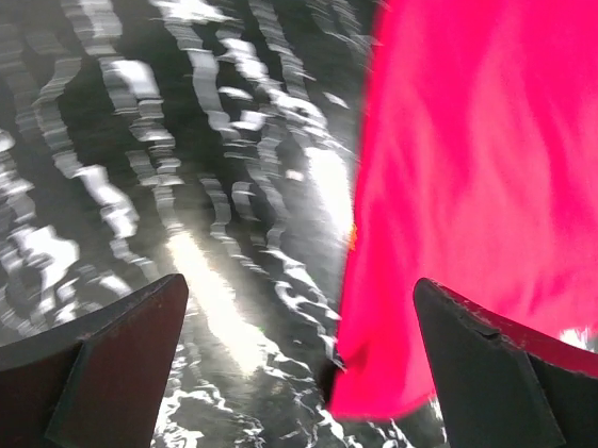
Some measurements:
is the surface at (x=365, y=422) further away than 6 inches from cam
yes
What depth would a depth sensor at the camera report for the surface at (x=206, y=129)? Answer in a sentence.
I'd estimate 11.1 inches.
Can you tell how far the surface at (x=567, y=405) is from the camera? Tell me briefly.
2.5 inches, roughly.
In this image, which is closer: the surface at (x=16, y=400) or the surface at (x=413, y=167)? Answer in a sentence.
The surface at (x=16, y=400) is closer.
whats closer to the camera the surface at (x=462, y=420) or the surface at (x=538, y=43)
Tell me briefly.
The surface at (x=462, y=420), by the look of it.
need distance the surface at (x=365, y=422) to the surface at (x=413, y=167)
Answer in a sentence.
That's roughly 8.1 inches.
